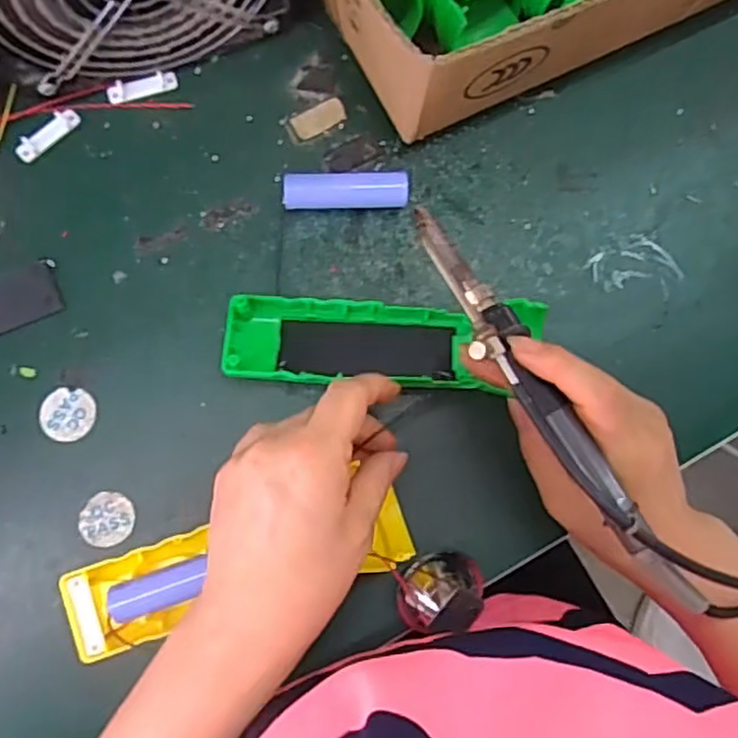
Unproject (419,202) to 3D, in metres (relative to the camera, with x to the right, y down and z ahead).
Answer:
(0.028, -0.092, 0.388)

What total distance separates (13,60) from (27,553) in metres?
0.242

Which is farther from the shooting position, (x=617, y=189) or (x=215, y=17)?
(x=617, y=189)

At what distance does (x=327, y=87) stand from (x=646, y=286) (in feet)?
0.689

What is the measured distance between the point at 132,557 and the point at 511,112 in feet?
1.026

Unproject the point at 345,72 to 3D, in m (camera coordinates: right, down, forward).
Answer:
(-0.013, -0.167, 0.395)

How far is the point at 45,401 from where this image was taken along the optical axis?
14.07 inches

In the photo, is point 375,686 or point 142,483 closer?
point 375,686

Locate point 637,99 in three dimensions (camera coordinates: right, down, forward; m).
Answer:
(0.154, -0.155, 0.404)

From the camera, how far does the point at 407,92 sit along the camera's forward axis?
1.135 ft

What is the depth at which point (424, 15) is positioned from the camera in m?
0.346

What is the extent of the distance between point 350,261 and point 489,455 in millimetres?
127

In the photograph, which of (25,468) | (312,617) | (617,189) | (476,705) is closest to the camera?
(476,705)

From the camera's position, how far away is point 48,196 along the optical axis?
37.2 cm

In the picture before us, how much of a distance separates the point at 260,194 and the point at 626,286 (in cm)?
20.8

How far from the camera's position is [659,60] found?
1.340 feet

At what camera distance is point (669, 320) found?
0.390 m

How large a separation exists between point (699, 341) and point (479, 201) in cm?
14.5

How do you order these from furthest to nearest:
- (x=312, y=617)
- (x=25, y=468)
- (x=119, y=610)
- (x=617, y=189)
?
(x=617, y=189), (x=25, y=468), (x=119, y=610), (x=312, y=617)

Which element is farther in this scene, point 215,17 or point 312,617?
point 215,17

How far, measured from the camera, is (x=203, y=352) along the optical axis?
1.212 ft

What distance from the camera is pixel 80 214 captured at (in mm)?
372

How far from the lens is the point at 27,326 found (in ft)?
1.190
